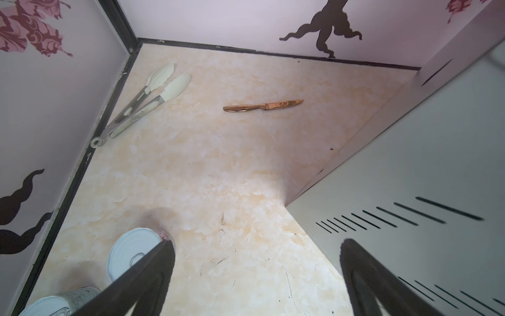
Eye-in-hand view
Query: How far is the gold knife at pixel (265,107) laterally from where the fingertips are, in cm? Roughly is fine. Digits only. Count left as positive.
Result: -3
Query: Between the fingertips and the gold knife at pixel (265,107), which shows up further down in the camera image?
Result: the fingertips
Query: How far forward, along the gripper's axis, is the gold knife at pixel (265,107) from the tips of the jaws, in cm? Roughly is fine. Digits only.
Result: 39
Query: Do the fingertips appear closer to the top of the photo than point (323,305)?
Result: yes
